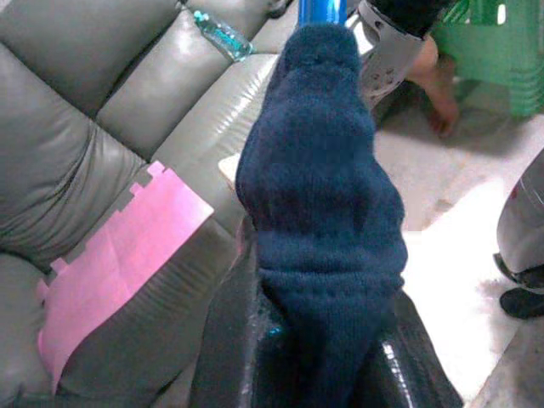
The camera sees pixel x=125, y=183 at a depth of 119.9 centimetres.
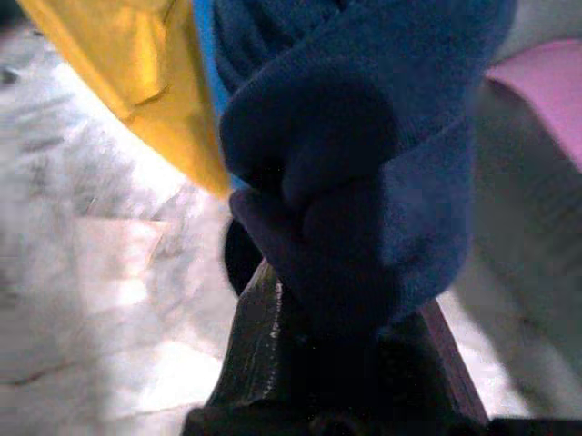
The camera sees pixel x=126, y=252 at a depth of 104.9 centimetres.
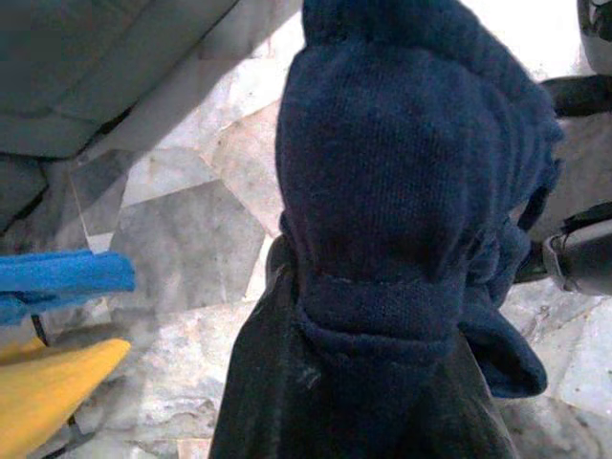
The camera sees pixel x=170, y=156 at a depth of 97.3 centimetres.
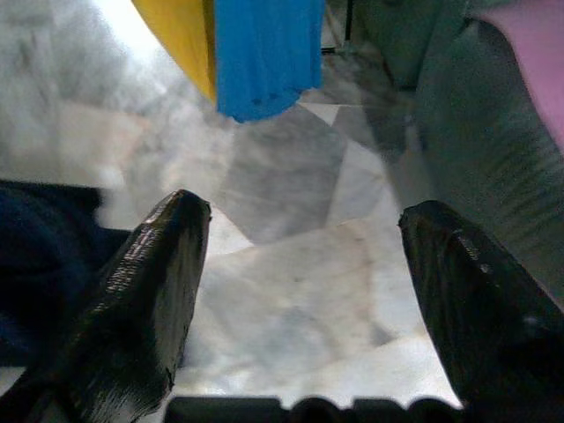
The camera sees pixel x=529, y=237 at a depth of 55.3 centimetres.
